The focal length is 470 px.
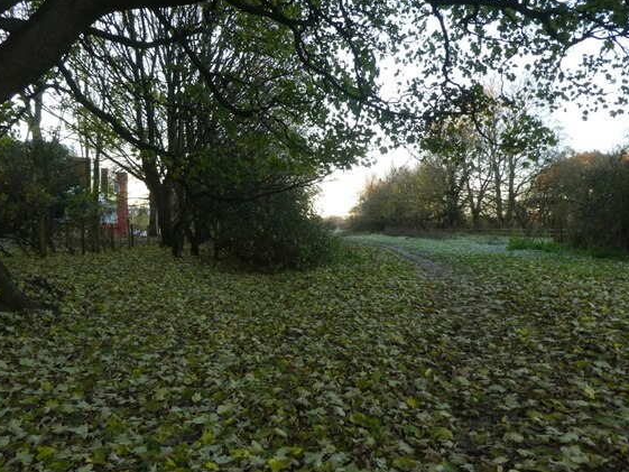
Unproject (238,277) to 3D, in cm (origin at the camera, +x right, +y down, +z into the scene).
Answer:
(-216, 117, 1312)

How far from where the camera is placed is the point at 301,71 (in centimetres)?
1242

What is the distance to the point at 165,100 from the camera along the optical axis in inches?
541

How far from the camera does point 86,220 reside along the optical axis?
1565 centimetres

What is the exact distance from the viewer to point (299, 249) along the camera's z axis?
1432 centimetres

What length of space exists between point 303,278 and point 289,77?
228 inches

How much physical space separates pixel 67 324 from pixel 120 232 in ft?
47.2

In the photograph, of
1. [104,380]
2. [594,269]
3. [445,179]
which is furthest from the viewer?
[445,179]

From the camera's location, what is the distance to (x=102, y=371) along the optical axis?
5436 mm

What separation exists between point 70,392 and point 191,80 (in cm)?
1147

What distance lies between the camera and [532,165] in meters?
36.2

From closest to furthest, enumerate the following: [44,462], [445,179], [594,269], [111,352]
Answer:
1. [44,462]
2. [111,352]
3. [594,269]
4. [445,179]

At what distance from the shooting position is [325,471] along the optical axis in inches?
131

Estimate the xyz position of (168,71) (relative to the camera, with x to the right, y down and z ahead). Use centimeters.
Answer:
(-503, -568, 1597)

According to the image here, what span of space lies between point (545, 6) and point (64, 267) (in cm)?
1163

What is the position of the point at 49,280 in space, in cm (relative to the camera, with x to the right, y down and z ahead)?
(-544, 92, 949)

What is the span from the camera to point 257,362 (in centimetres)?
598

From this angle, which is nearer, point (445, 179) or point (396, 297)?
point (396, 297)

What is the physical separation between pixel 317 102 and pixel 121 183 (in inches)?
1019

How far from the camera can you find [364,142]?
357 inches

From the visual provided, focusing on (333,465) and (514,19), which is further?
(514,19)

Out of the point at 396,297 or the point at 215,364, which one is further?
the point at 396,297

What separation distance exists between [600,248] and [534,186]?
2372 cm
